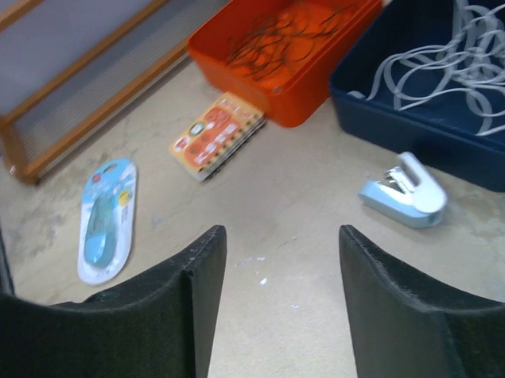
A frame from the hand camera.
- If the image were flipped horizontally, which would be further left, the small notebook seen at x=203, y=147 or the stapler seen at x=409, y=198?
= the stapler
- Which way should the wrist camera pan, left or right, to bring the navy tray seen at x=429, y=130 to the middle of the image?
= right
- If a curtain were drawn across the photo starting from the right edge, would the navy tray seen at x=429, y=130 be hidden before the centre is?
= yes
